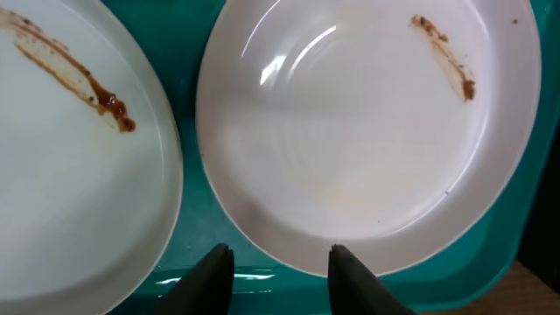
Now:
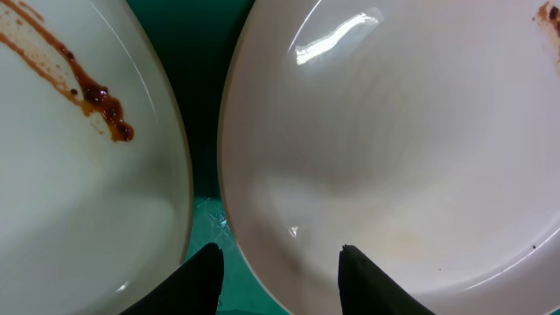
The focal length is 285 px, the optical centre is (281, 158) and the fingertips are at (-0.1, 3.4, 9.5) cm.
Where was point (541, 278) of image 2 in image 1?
[452, 214]
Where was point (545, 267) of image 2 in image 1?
[454, 205]
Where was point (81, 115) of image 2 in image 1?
[97, 115]
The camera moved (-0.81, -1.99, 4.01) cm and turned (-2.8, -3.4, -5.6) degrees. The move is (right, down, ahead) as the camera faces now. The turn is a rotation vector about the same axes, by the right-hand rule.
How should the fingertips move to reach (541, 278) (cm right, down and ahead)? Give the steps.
In image 1: (452, 214)
Lens distortion: small
Without the rotation = (452, 214) rotated by (2.8, 3.4, 5.6) degrees = (468, 219)
Shift in x = 468 − 541 = -73 px
Pixels from centre = 468 − 281 = 187 px
Depth = (focal length × move right − pixels from centre × move ahead) ÷ shift = (285 × (-0.81) − 187 × 4.01) ÷ (-73) = (-230.85 − 749.87) ÷ (-73) = -980.72 ÷ (-73) = 13.4 cm
Right of the camera = (x − centre x) × depth ÷ focal length = (541 − 281) × 13.4 ÷ 285 = 12.2 cm
Down from the camera = (y − centre y) × depth ÷ focal length = (278 − 158) × 13.4 ÷ 285 = 5.6 cm
Offset = (right, down, depth) − fingertips = (12.2, 5.6, 13.4) − (-0.1, 3.4, 9.5) = (12.3, 2.2, 3.9) cm
Between the fingers? no
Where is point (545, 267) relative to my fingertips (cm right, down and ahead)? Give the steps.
In image 1: (454, 205)
Lens distortion: small
Without the rotation = (454, 205) rotated by (2.8, 3.4, 5.6) degrees = (471, 210)
Shift in x = 471 − 545 = -74 px
Pixels from centre = 471 − 281 = 190 px
Depth = (focal length × move right − pixels from centre × move ahead) ÷ shift = (285 × (-0.81) − 190 × 4.01) ÷ (-74) = (-230.85 − 761.9) ÷ (-74) = -992.75 ÷ (-74) = 13.4 cm
Right of the camera = (x − centre x) × depth ÷ focal length = (545 − 281) × 13.4 ÷ 285 = 12.4 cm
Down from the camera = (y − centre y) × depth ÷ focal length = (267 − 158) × 13.4 ÷ 285 = 5.1 cm
Offset = (right, down, depth) − fingertips = (12.4, 5.1, 13.4) − (-0.1, 3.4, 9.5) = (12.5, 1.7, 3.9) cm
Between the fingers? no
